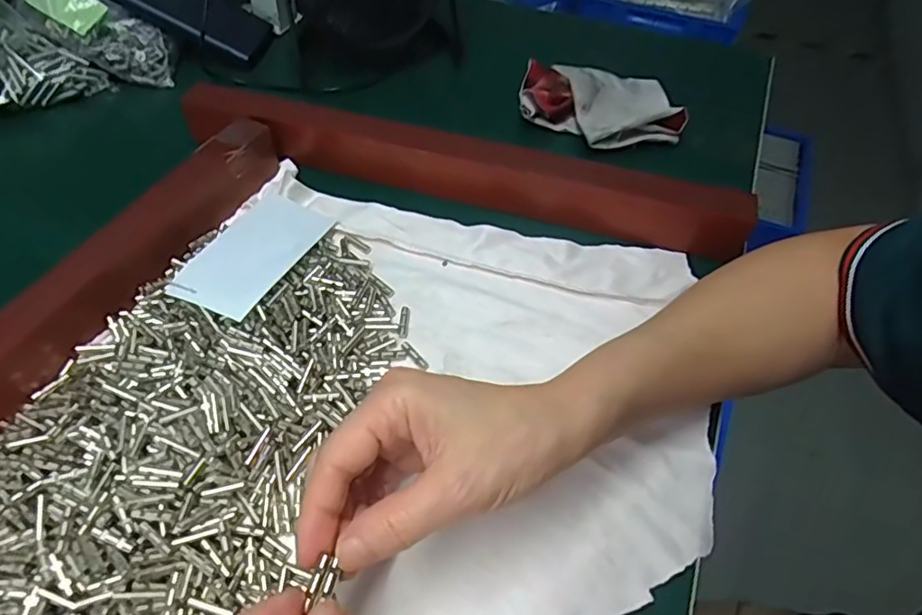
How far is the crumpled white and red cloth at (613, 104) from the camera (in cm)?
46.1
